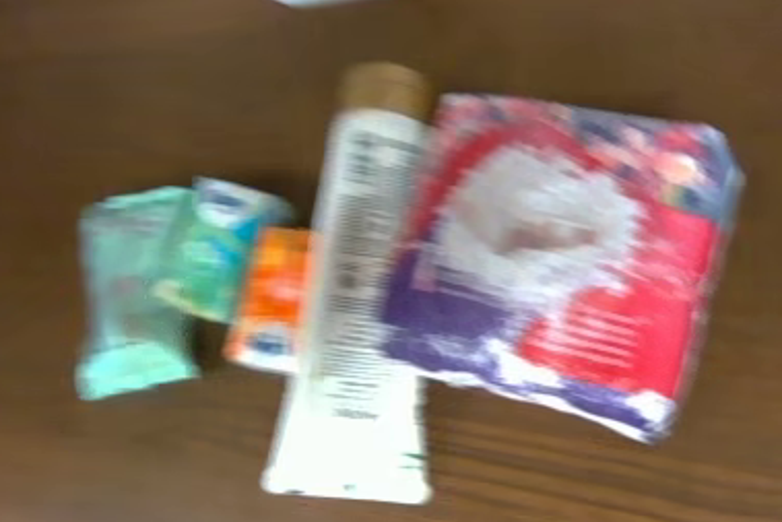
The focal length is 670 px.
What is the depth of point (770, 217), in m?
0.304
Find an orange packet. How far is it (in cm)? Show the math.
Position in the image: (261, 347)
Endpoints: (260, 368), (275, 228)
Apparent size = sqrt((275 - 260)^2 + (368 - 228)^2) = 141 px
Physical size ≈ 7.6 cm
Distance = focal length * physical size / apparent size = 670 * 7.6 / 141 = 36.1 cm
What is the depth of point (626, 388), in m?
0.252
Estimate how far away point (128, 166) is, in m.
0.444
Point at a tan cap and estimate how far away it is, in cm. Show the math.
Position in the image: (380, 87)
Endpoints: (344, 82), (432, 95)
Apparent size = sqrt((432 - 344)^2 + (95 - 82)^2) = 89 px
Physical size ≈ 4.5 cm
Distance = focal length * physical size / apparent size = 670 * 4.5 / 89 = 33.9 cm
